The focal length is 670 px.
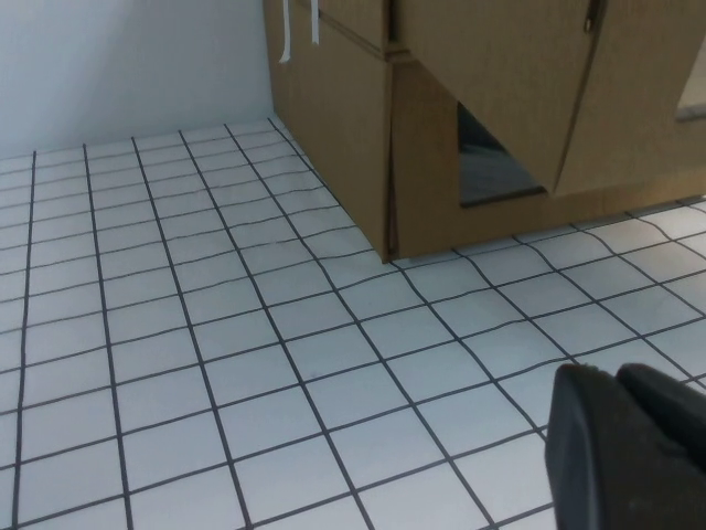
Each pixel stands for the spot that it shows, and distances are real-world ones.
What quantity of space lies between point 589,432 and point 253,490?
23.3 centimetres

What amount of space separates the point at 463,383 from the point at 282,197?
26.7cm

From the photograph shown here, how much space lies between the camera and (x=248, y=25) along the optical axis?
65.9cm

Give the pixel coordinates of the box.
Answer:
[498,99]

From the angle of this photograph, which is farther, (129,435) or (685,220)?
(685,220)

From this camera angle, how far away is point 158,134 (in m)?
0.69

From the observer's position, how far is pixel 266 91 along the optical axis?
0.70m

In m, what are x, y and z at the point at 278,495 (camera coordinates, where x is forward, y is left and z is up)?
(0.296, 0.034, -0.098)

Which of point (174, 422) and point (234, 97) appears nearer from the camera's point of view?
point (174, 422)

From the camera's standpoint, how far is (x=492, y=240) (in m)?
0.48

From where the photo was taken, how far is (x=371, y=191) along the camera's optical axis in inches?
17.70

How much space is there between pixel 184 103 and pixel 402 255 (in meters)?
0.34

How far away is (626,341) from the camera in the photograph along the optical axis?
374 millimetres

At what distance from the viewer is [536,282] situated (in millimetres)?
429

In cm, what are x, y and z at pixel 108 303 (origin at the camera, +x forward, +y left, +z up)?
(43.4, 15.8, -2.0)

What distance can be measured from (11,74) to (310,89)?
0.28m

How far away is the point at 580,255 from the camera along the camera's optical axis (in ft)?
1.49

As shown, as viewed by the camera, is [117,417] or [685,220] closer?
[117,417]
